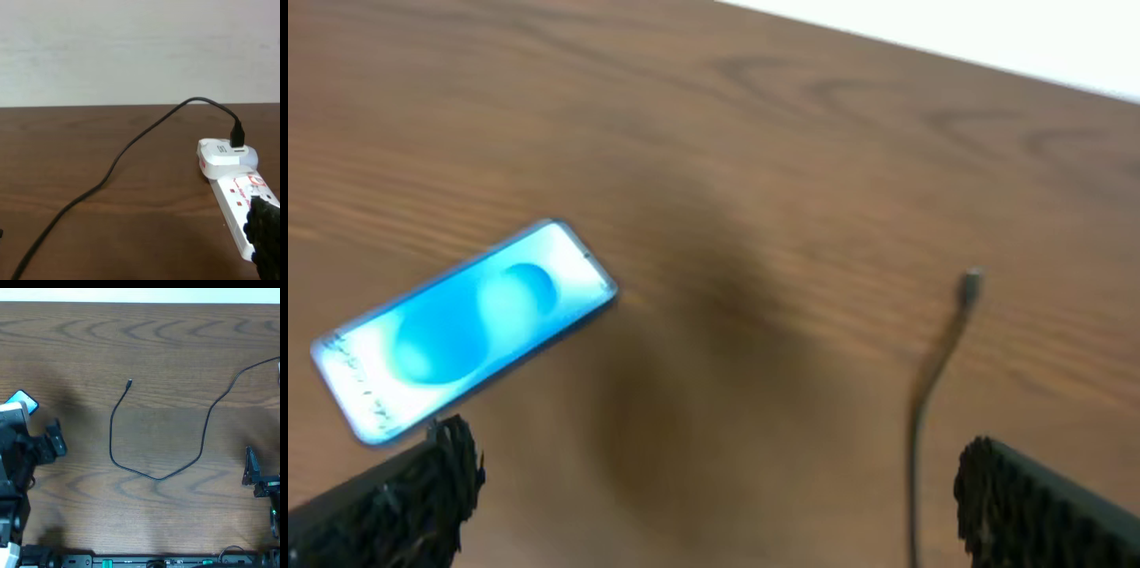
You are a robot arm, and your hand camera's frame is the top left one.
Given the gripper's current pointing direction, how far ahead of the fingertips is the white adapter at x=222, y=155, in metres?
0.208 m
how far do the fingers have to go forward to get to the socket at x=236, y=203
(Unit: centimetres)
16.0 cm
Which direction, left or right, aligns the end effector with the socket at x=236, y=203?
right
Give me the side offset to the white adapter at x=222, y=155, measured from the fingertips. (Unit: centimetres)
right 13.9 cm
